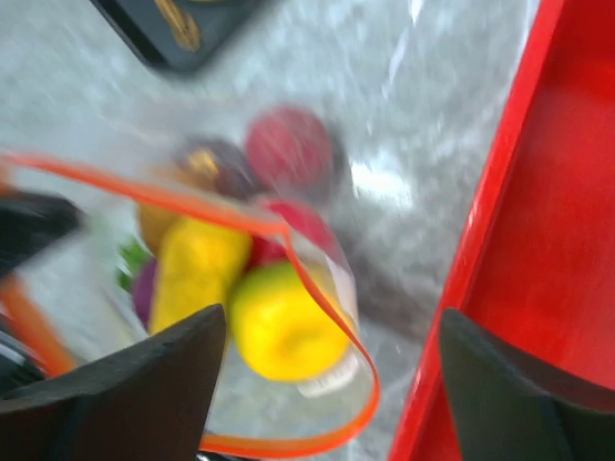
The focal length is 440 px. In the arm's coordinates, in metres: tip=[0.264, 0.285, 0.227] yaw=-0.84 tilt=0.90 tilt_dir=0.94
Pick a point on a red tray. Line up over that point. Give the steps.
Red tray: at (571, 266)
Going straight down, the gripper lands at: (407, 285)
Error right in the image ≈ 0.124 m
Error up in the image ≈ 0.015 m
Image right, in the arm's axes = (cos(yaw), sin(yaw)) = (cos(-0.84), sin(-0.84)) = (0.667, -0.745)
Image up, in the arm's axes = (-sin(yaw), cos(yaw)) = (0.745, 0.667)
Move = error right * image right + error up * image up = 0.124 * (0.667, -0.745) + 0.015 * (0.745, 0.667) = (0.094, -0.082) m
Goal = tip + move = (0.264, 0.285) + (0.094, -0.082) = (0.358, 0.203) m
Distance to move = sqrt(0.094^2 + (-0.082)^2) = 0.125 m
Lined up before moving (within 0.02 m)? 0.125 >= 0.02, so no
